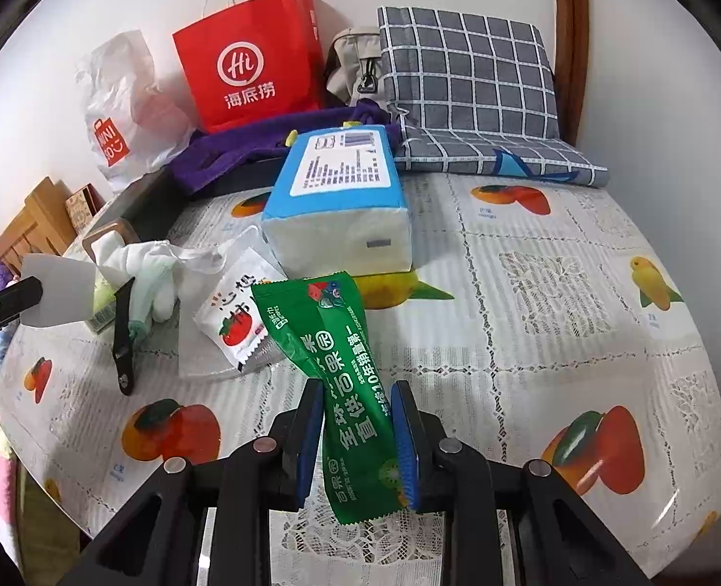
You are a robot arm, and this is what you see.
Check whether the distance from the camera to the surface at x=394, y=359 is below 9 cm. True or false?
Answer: false
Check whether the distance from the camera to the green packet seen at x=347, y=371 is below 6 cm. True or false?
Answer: false
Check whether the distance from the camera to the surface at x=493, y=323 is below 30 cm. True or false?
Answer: true
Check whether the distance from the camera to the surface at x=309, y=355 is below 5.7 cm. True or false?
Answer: false
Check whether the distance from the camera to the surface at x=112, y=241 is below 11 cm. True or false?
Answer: false
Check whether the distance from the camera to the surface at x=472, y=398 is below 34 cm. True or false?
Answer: true
